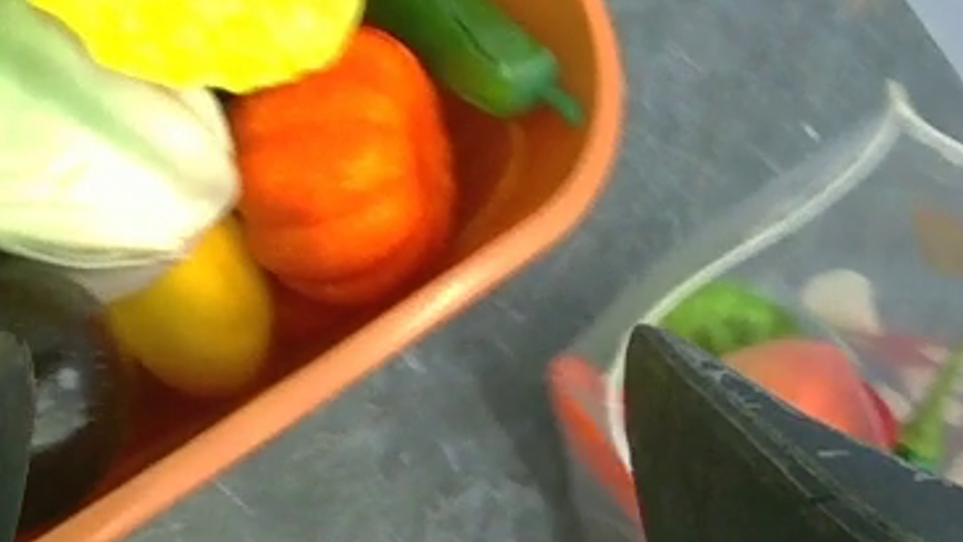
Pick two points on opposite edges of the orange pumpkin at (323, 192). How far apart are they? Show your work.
Real span ≈ 7.0 cm
Opposite edges: (246, 238), (446, 121)
Apparent span = √((446 − 246)² + (238 − 121)²) = 232 px
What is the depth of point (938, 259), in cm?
31.8
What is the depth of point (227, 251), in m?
0.330
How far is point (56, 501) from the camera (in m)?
0.250
